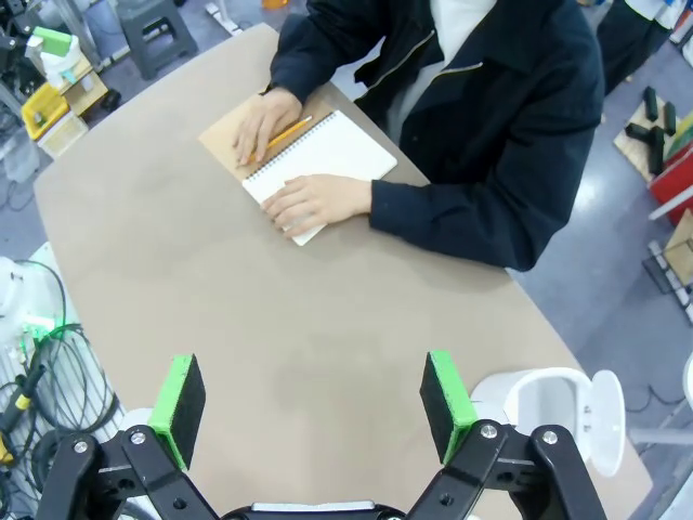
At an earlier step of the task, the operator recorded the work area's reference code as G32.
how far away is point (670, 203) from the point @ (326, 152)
176.0 cm.
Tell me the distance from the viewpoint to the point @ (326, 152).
62.0 cm.
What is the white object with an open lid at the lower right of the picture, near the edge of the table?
A small white bin
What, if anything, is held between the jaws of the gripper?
Nothing
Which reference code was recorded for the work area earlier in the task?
The reference code recorded for the work area was G32.
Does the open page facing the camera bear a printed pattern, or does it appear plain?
The open page appears plain and white, with no visible printed pattern.
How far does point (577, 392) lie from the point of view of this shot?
40.6 cm.
